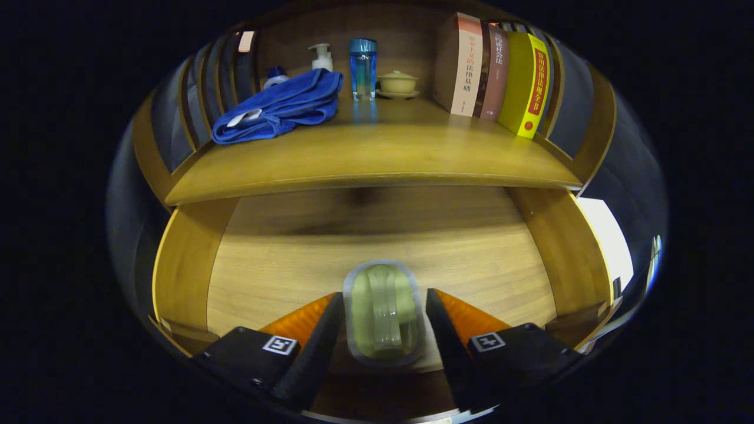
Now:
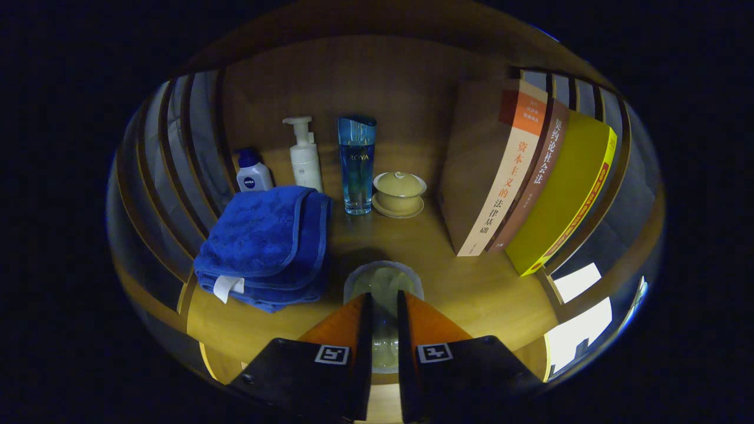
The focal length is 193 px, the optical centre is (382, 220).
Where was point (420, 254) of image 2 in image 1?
[417, 113]
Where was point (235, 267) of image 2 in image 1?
[258, 106]
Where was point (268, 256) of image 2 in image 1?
[291, 91]
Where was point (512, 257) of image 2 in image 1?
[505, 123]
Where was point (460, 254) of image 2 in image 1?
[453, 112]
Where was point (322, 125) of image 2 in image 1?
[338, 50]
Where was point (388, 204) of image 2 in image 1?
[388, 87]
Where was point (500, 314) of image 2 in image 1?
[503, 146]
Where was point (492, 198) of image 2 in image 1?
[462, 64]
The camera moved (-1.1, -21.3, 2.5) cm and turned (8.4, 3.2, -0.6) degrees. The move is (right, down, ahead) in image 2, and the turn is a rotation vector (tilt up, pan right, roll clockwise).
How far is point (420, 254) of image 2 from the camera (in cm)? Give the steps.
Match in image 1: (417, 113)
Lens distortion: too large to triangulate
Depth ≈ 26.9 cm
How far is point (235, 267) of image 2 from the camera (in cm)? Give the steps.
Match in image 1: (258, 106)
Lens distortion: too large to triangulate
Depth ≈ 16.3 cm
